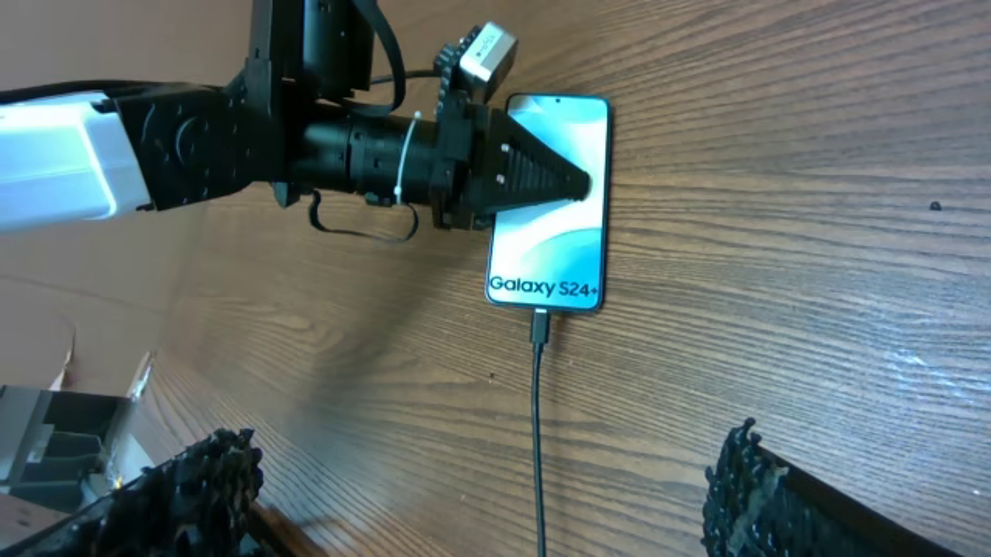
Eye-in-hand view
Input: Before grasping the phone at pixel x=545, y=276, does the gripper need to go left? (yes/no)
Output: no
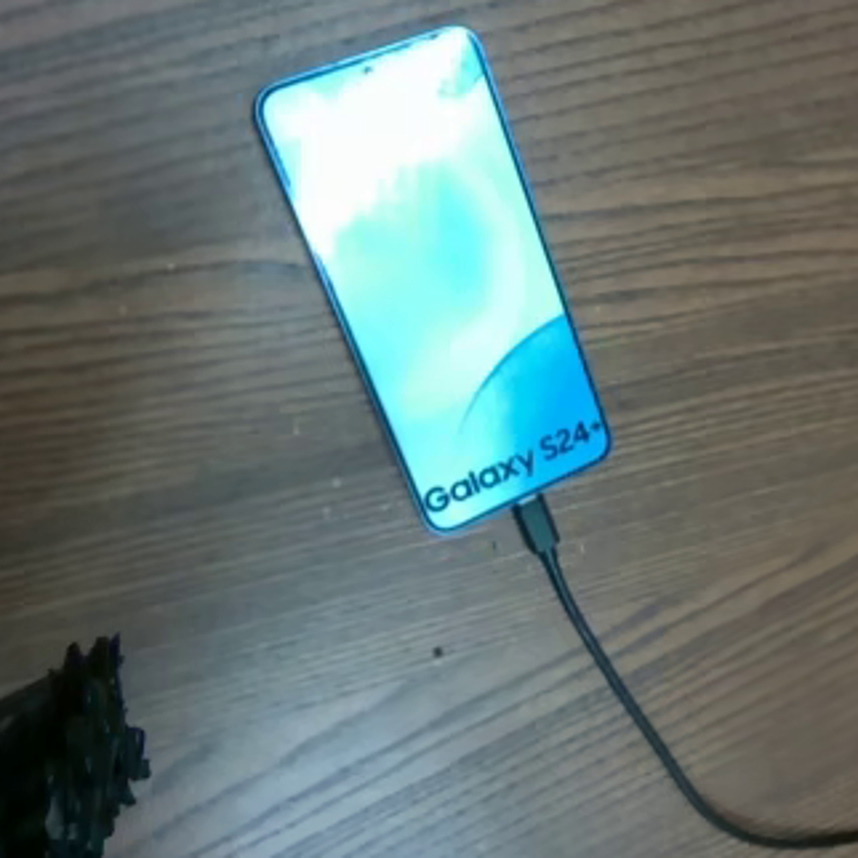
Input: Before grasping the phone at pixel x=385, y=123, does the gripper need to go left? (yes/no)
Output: yes
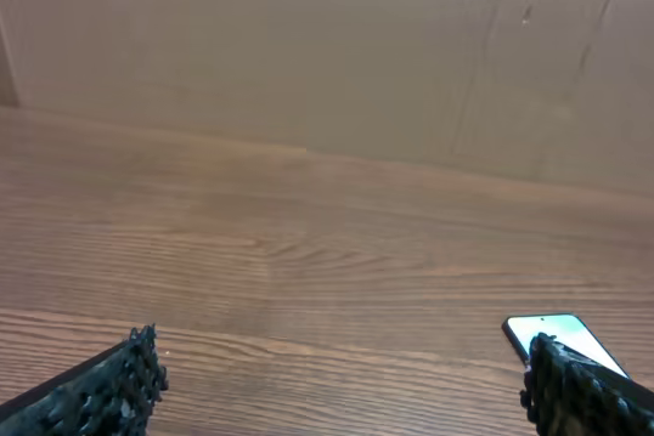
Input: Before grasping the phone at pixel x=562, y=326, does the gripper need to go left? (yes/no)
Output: no
